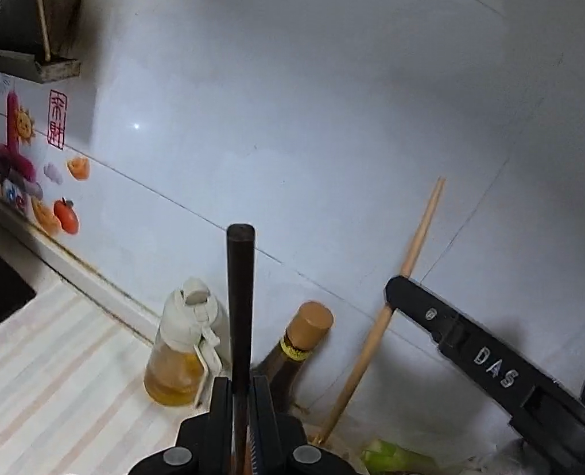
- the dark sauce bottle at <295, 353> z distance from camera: 32 centimeters
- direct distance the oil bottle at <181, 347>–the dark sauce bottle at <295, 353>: 12 centimeters
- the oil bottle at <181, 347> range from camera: 34 centimeters
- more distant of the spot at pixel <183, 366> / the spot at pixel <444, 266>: the spot at pixel <183, 366>
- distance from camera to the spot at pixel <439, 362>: 33 centimeters
